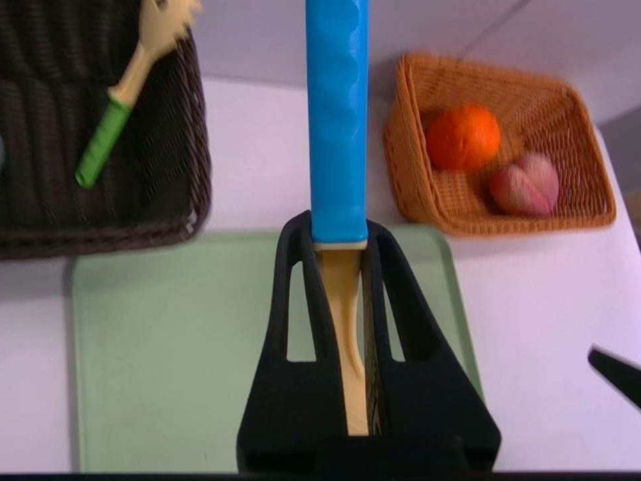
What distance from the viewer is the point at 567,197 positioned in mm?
562

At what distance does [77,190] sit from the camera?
34.1 cm

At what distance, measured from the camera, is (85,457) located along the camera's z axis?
0.30 meters

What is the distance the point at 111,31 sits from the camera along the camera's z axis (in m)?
0.33

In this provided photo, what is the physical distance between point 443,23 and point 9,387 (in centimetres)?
48.3

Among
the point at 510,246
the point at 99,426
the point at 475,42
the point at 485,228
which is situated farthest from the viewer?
the point at 510,246

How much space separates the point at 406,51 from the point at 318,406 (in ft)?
1.49

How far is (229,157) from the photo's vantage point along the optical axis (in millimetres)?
425

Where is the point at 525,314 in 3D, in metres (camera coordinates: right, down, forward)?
(0.254, 0.092, 0.543)

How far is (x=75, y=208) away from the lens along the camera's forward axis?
1.105ft

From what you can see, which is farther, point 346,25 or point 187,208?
point 187,208

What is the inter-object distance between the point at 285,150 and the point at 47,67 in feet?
0.74

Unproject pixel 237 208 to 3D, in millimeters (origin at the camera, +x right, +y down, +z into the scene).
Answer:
(-80, -31, 412)

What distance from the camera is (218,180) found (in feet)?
1.35

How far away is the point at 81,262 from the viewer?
0.33 meters

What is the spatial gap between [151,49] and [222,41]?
102mm

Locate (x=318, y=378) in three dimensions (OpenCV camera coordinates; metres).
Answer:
(0.000, 0.025, 0.077)

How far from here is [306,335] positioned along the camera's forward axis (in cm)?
40.1

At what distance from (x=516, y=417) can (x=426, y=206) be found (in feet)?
0.90

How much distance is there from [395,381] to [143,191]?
331 millimetres

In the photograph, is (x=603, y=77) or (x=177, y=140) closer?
(x=177, y=140)

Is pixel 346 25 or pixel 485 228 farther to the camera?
pixel 485 228

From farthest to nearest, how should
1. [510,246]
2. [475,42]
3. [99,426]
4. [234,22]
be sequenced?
[510,246], [475,42], [234,22], [99,426]
